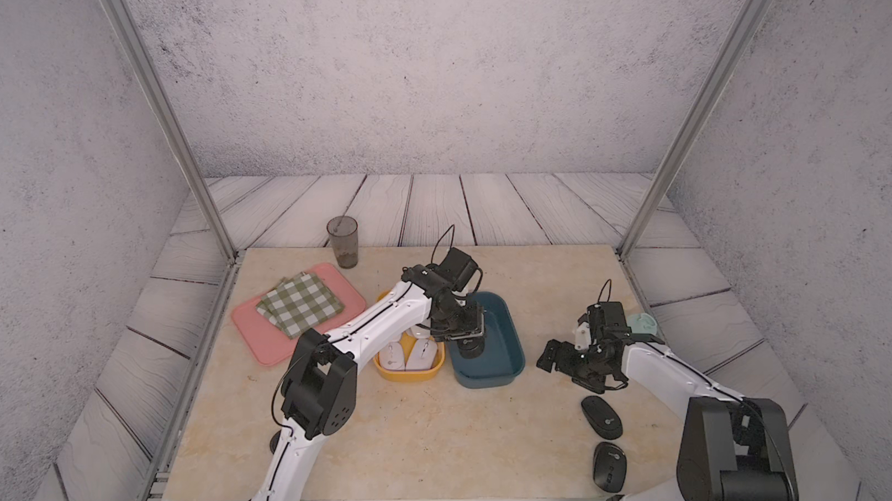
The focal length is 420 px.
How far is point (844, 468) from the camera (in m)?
0.650
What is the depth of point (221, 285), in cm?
122.4
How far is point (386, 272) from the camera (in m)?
1.204
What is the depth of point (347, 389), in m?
0.547
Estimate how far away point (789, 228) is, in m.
0.732
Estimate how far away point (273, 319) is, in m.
1.073
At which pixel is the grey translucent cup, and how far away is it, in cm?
(343, 230), 118.0 cm
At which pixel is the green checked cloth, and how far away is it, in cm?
(283, 307), 109.4 cm
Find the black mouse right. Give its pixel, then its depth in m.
(609, 460), 0.824 m
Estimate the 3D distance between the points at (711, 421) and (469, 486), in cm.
49.4
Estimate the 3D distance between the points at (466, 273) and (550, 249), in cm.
59.2
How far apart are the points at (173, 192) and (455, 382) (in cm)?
80.7
